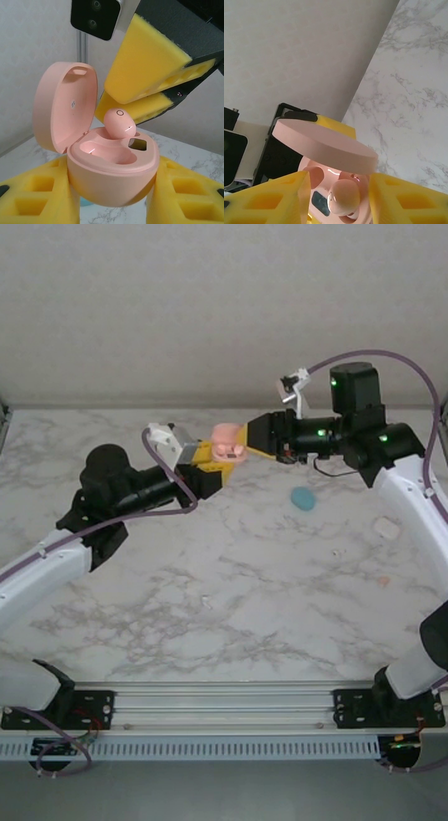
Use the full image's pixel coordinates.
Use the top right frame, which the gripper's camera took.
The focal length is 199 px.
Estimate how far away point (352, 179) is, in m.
0.101
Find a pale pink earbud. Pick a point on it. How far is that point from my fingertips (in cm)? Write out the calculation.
Where the fingertips would meet: at (340, 180), depth: about 9.3 cm
Pale pink earbud: at (344, 197), depth: about 9.4 cm
Ahead = object depth - fingertip depth = 9.4 - 9.3 = 0.1 cm
Right of the fingertips: about 0.2 cm
Down from the fingertips: about 0.9 cm
Total distance = sqrt(ahead^2 + right^2 + down^2) = sqrt(0.1^2 + 0.2^2 + 0.9^2) = 0.9 cm
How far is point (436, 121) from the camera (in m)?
0.442
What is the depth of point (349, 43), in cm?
74.6
